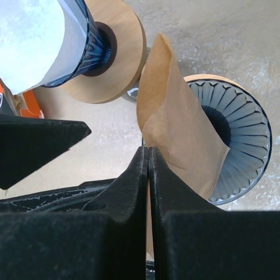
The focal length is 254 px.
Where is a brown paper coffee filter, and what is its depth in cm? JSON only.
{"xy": [177, 122], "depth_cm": 15.9}
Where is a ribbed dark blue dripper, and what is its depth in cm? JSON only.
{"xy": [243, 134], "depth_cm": 23.0}
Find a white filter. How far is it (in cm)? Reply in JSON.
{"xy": [36, 41], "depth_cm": 20.8}
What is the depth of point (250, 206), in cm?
37.1
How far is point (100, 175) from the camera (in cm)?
45.3
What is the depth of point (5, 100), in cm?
45.0
